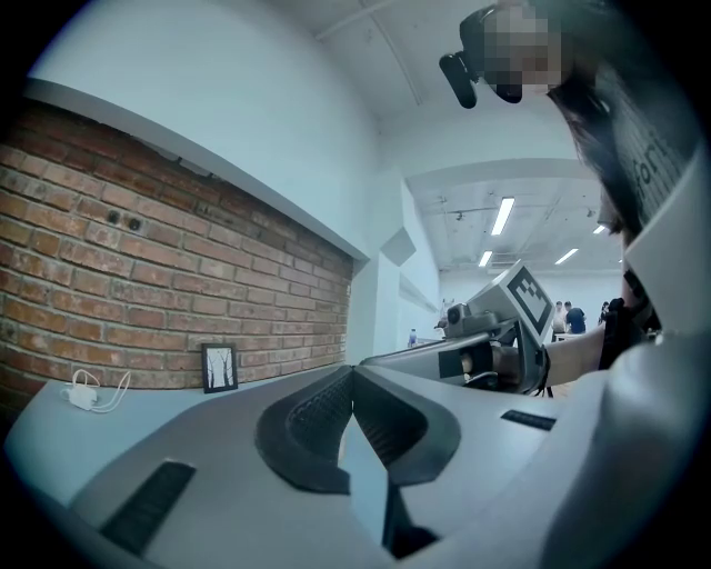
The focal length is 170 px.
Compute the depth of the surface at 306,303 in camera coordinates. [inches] Approximately 30.9 in.
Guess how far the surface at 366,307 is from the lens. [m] Approximately 1.037 m.
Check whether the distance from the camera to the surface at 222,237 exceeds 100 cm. no
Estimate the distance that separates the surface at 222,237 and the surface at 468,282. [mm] Best guess: 5740 mm.
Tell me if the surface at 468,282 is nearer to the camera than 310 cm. no
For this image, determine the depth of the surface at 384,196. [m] I'd say 1.129 m.
